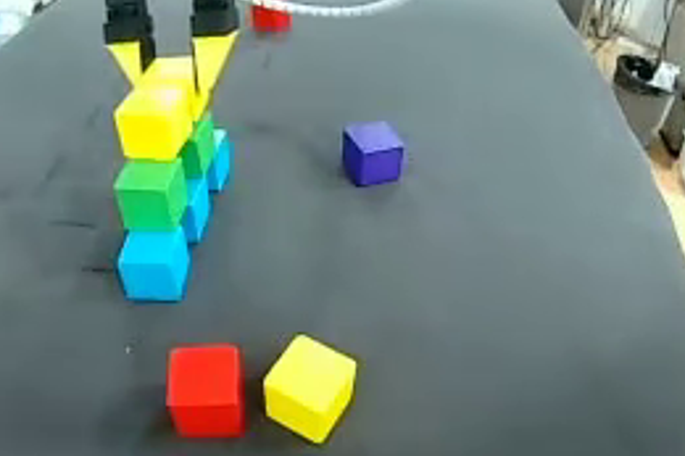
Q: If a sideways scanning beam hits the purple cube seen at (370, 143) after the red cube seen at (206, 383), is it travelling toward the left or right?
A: Right
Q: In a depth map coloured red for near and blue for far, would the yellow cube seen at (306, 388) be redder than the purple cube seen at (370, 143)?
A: Yes
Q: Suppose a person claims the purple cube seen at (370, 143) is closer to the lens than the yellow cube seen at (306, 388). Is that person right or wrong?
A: Wrong
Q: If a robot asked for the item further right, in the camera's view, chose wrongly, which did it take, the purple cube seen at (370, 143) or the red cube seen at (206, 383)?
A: The red cube
